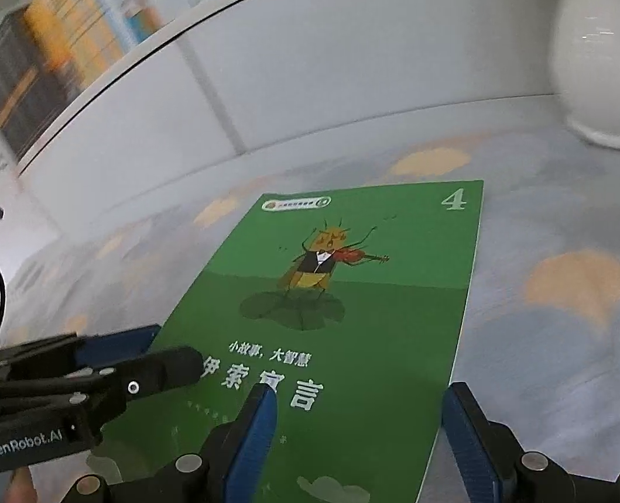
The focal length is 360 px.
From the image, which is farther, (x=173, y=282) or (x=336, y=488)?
(x=173, y=282)

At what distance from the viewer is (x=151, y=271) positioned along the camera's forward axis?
320 mm

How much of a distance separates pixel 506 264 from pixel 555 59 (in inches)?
7.16

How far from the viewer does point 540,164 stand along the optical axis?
218 millimetres

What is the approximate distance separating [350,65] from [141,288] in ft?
0.960

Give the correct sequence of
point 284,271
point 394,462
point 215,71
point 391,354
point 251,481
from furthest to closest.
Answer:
point 215,71, point 284,271, point 391,354, point 394,462, point 251,481

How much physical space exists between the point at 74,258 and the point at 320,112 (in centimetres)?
42.8

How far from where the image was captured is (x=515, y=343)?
0.435ft

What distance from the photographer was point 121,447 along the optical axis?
0.549ft

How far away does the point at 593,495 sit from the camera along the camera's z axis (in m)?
0.049

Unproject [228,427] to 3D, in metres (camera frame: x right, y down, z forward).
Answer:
(-0.024, 0.048, 0.090)

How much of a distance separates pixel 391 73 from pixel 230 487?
364mm

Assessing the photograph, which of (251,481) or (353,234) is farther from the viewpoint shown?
(353,234)

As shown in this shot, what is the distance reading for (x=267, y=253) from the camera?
9.63 inches

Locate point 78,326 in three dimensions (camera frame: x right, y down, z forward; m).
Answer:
(-0.243, 0.067, 0.315)

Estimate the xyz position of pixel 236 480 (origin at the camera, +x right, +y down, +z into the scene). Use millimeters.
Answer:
(-19, 54, 73)

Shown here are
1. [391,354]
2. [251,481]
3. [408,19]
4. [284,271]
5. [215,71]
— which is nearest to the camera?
[251,481]

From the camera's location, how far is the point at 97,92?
0.404 m

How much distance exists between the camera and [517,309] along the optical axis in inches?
5.70

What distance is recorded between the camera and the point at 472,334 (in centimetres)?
14.2

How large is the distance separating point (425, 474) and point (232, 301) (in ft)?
0.502

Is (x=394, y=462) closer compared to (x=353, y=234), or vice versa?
(x=394, y=462)
